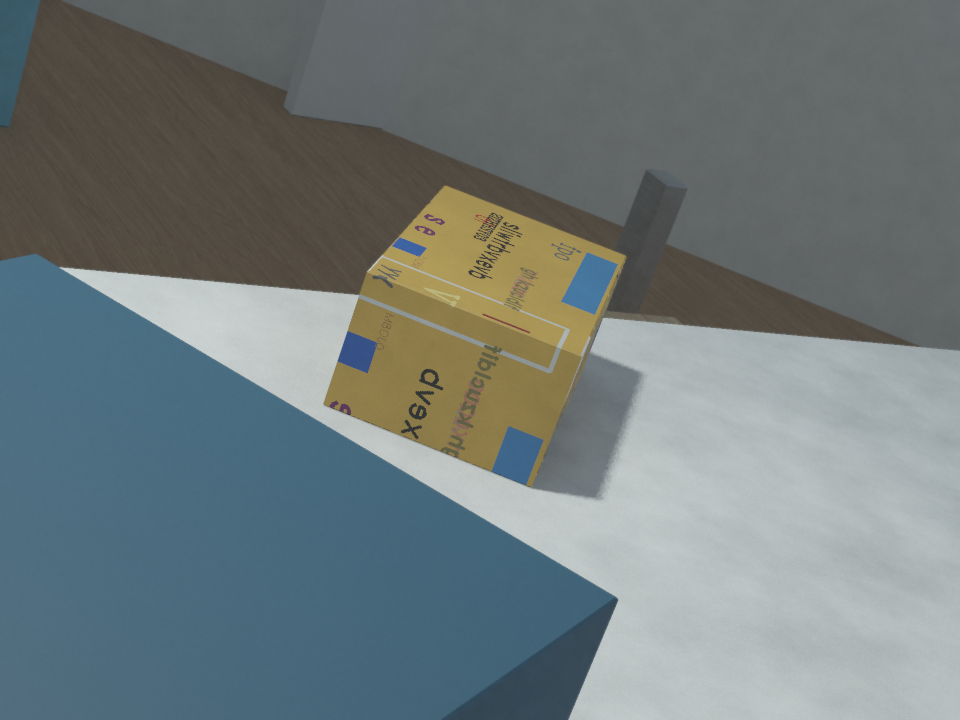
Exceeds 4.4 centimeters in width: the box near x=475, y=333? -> Yes
